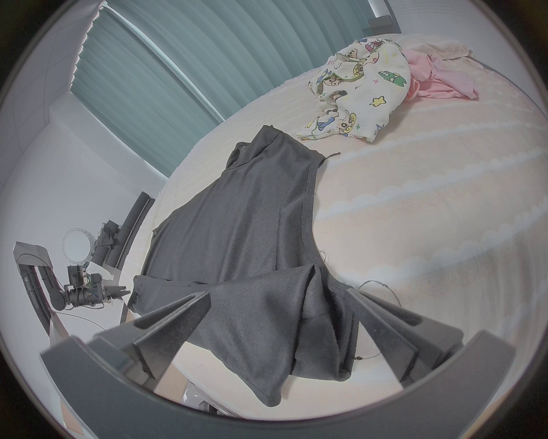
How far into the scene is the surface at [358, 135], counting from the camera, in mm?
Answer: 174 millimetres from the camera.
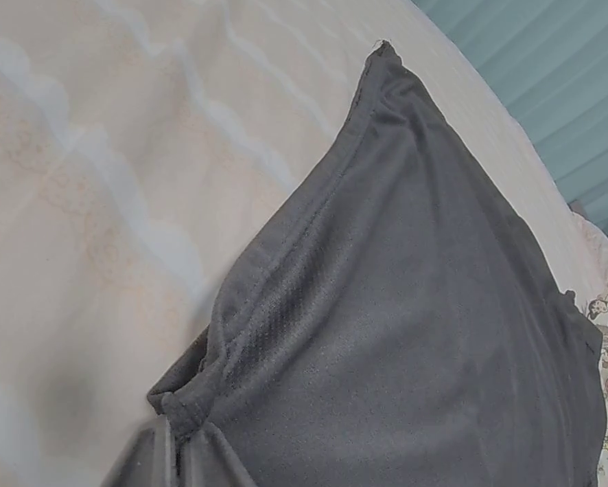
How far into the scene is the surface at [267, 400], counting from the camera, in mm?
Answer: 110 millimetres from the camera.
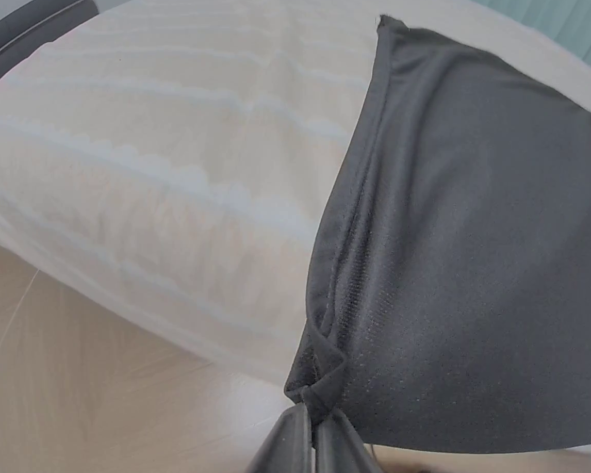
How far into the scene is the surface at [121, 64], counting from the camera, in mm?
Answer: 242 millimetres from the camera.
